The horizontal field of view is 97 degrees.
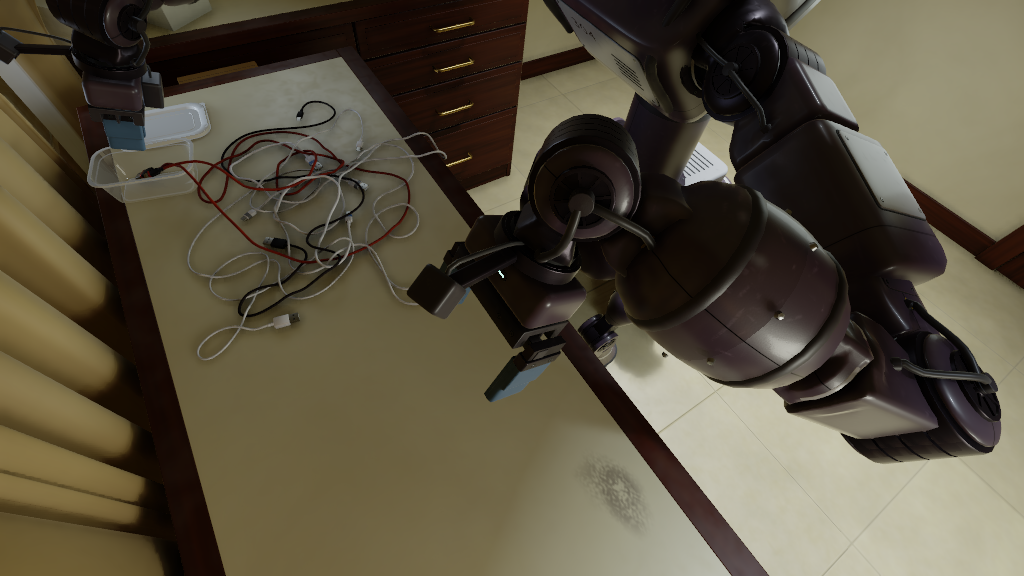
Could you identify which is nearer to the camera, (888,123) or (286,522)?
(286,522)

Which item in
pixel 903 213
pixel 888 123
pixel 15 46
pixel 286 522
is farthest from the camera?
pixel 888 123

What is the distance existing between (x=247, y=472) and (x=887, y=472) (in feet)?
5.454

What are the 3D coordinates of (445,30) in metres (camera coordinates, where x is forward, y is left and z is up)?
(1.213, 0.177, 0.686)

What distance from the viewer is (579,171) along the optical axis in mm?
267

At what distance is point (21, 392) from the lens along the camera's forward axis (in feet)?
1.290

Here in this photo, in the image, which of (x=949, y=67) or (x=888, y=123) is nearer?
(x=949, y=67)

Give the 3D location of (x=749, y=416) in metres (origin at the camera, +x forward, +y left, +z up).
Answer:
(1.400, -0.730, -0.395)

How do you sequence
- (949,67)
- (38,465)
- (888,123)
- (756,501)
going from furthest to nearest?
(888,123)
(949,67)
(756,501)
(38,465)

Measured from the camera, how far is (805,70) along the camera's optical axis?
47.5 cm

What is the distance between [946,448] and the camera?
1.140 feet

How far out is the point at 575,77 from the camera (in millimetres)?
2359

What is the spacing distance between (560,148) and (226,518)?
0.504 meters

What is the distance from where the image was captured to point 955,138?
5.854ft

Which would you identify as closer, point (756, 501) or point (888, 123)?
point (756, 501)

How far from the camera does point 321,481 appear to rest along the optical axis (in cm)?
50.4

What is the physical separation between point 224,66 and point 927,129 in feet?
8.114

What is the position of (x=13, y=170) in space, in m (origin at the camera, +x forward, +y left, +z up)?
(0.577, 0.632, 0.149)

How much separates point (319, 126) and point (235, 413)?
0.533 m

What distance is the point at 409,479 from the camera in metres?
0.513

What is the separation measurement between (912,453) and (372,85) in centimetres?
97.7

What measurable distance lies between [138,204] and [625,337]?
4.230ft

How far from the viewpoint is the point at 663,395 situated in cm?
141.4
